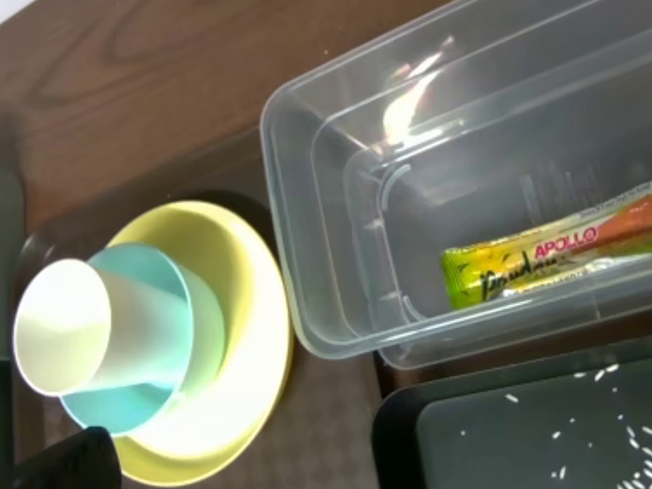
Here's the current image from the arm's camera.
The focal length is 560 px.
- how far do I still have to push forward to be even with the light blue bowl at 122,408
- 0.215 meters
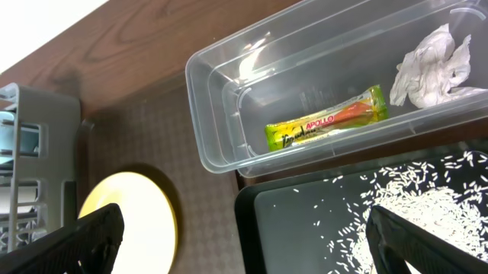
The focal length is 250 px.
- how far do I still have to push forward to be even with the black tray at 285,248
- 0.139 meters
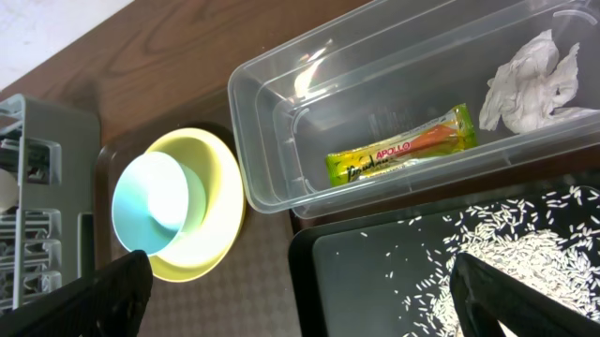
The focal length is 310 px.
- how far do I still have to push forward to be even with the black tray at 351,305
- 0.139 meters
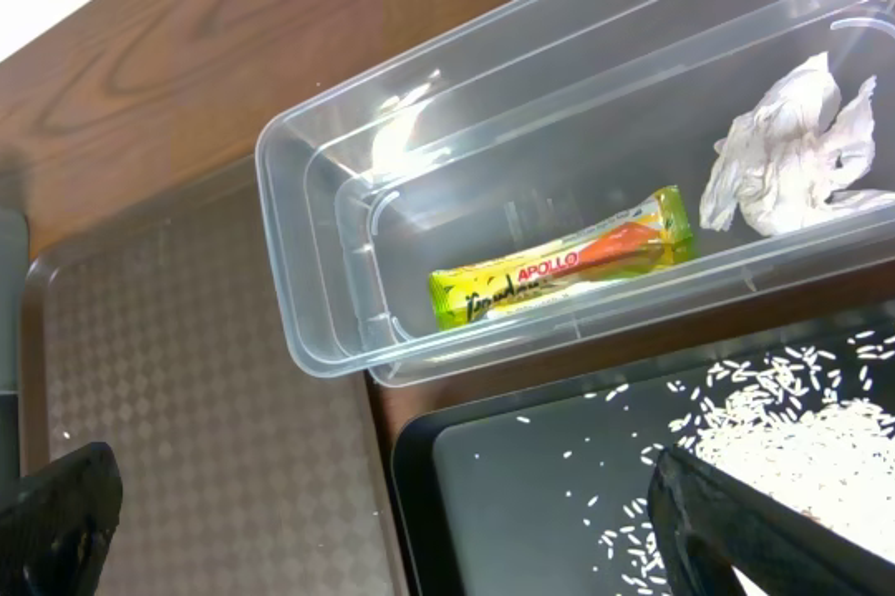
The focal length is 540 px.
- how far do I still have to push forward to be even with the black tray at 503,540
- 0.135 meters
